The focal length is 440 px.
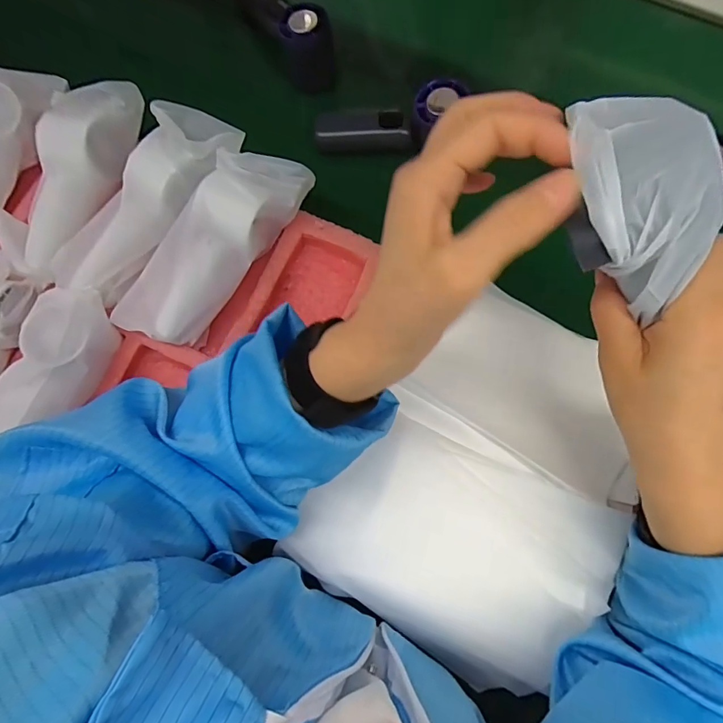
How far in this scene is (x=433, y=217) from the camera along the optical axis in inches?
7.51

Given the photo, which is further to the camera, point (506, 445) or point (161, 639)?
point (506, 445)

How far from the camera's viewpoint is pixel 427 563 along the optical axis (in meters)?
0.349

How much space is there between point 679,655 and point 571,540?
0.089 metres

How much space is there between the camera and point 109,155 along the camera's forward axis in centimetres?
37.8

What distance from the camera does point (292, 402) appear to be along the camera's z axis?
0.804ft

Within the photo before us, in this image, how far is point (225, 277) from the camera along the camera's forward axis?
14.63 inches

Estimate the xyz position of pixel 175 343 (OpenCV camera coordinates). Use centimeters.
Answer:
(-15.9, -1.6, 37.3)

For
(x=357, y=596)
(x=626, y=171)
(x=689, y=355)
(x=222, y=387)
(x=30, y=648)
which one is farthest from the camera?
(x=357, y=596)

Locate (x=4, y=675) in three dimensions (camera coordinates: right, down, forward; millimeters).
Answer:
(-113, 99, 138)

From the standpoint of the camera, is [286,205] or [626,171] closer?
[626,171]

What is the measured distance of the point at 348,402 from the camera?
25.5 centimetres

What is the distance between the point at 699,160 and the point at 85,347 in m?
0.392

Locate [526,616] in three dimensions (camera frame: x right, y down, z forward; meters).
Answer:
(0.127, 0.196, 0.335)

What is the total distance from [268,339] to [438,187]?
0.442 ft

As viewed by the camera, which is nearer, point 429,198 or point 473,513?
point 429,198

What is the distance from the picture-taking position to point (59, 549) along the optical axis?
7.41 inches

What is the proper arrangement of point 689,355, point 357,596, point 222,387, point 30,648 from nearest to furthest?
point 30,648, point 689,355, point 222,387, point 357,596

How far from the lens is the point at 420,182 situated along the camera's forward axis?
0.191 meters

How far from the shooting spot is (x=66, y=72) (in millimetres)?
547

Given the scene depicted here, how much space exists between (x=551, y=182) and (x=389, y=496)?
0.256 meters

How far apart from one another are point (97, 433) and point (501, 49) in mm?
969

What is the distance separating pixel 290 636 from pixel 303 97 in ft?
1.602
